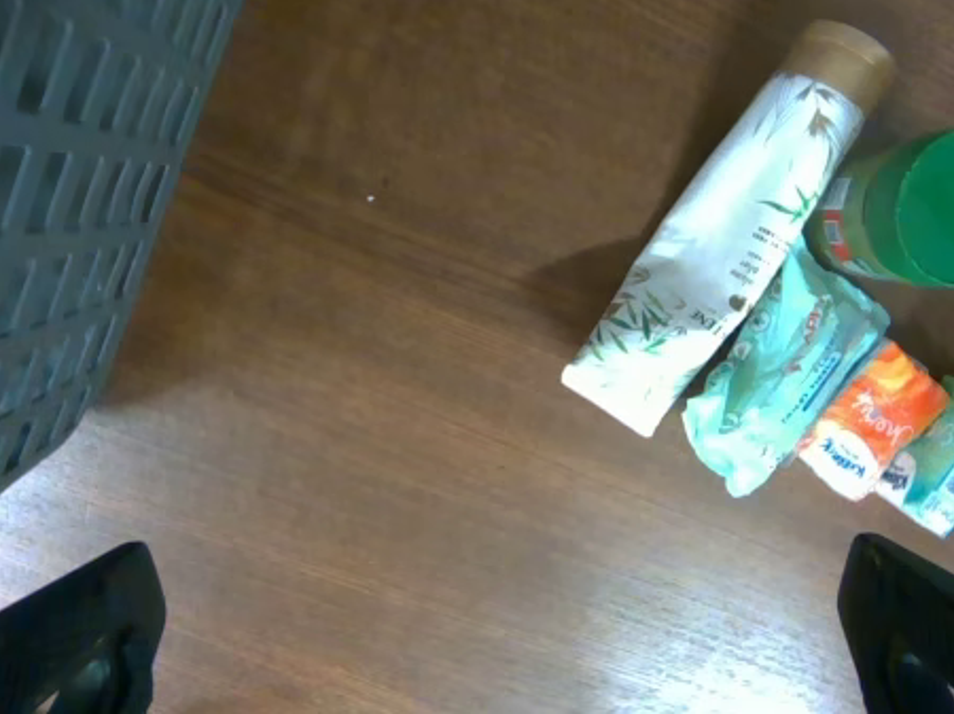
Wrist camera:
> In the real world, how wide is the blue-green packet at [813, 329]?
5.6 centimeters
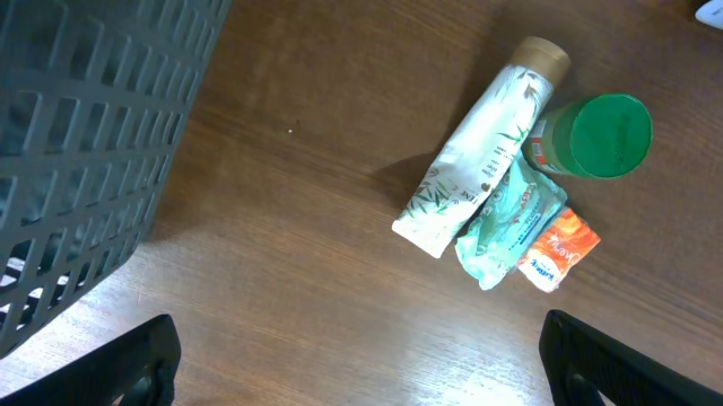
> In the real world, how wide is the lid at [611, 137]?
6.4 centimeters
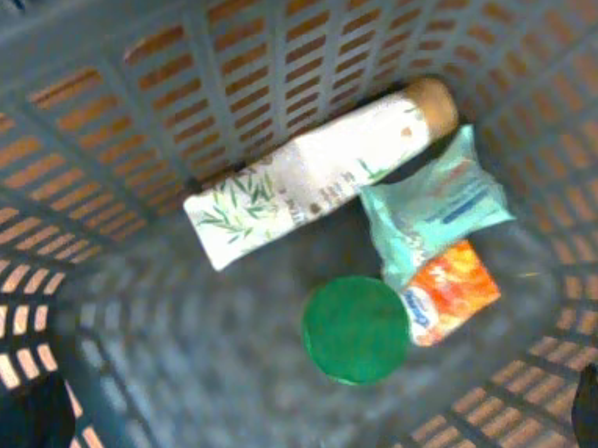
> In the real world, how wide is the green round lid?
6.5 centimeters
